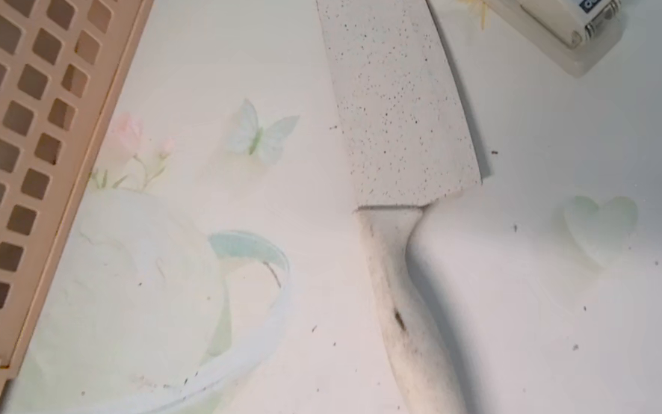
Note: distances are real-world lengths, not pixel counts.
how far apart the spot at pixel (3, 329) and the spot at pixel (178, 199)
Best guess: 120 mm.
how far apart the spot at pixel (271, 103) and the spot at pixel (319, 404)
Best guess: 168 mm.
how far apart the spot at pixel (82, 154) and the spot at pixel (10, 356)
Best guess: 120 mm.
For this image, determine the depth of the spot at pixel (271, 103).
Estimated at 319 mm.
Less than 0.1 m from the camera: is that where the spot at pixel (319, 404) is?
No.
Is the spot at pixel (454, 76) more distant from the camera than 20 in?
No.
